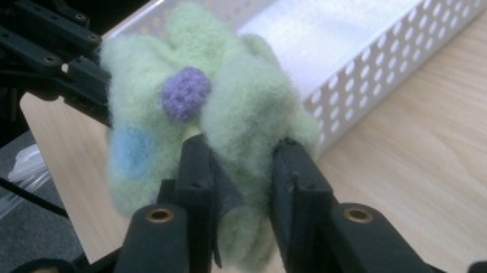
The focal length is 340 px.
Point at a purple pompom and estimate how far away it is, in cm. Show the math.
Position in the image: (186, 87)
Edges: (164, 83), (203, 103)
Apparent size = √((203 − 164)² + (103 − 83)²) = 44 px
Physical size ≈ 1.2 cm
Depth = focal length × physical size / apparent size = 340 × 1.2 / 44 = 9.3 cm
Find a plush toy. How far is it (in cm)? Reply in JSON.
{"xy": [242, 101], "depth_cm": 8.6}
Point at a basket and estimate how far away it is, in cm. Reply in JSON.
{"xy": [354, 14], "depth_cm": 34.4}
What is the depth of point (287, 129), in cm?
9.4
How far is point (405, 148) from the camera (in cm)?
24.1
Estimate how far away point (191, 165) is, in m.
0.08
